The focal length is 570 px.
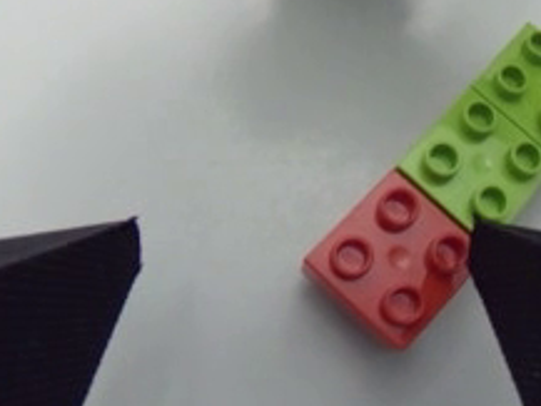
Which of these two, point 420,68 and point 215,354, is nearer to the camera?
point 215,354

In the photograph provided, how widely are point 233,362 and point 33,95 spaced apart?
103 millimetres

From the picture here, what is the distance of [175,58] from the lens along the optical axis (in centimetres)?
17.4

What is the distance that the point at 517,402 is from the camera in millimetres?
143

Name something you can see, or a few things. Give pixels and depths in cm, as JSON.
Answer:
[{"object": "green brick", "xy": [509, 128], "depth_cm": 13.5}]

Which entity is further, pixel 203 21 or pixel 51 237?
pixel 203 21

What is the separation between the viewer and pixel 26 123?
0.552 feet

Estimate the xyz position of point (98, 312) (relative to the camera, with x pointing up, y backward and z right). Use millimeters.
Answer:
(-21, -100, -31)

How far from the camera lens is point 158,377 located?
5.80 inches

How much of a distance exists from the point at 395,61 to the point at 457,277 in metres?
0.08

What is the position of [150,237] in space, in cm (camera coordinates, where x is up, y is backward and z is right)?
(-1.0, -15.8, -3.4)

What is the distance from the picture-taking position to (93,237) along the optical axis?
0.10 m

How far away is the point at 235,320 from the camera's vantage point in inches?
5.97

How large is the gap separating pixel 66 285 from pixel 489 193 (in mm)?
97

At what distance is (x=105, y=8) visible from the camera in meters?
0.18

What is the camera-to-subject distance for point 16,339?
7.3cm

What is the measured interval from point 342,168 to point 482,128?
0.04 m
